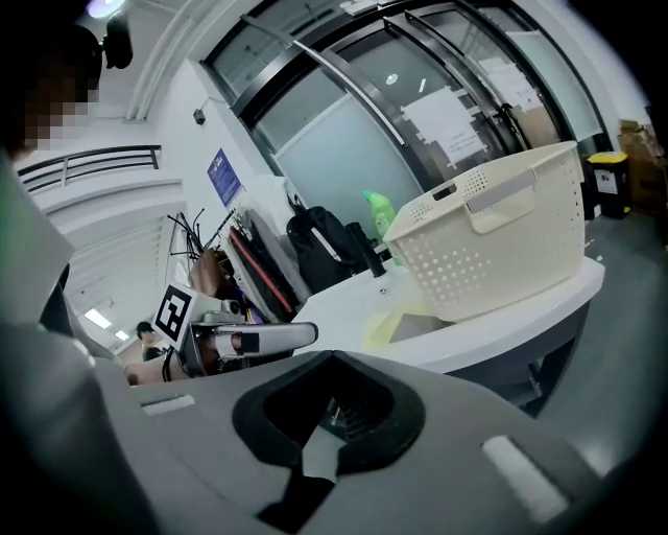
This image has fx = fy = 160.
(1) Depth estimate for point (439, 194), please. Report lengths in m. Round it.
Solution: It's roughly 0.37 m from the lens.
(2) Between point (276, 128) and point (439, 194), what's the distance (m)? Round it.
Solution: It comes to 1.64 m.
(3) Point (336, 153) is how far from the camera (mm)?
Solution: About 1108 mm.
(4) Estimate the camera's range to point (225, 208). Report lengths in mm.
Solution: 1203 mm, roughly.
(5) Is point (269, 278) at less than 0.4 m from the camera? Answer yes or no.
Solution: No
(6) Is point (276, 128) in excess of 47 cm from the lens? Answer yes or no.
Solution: Yes
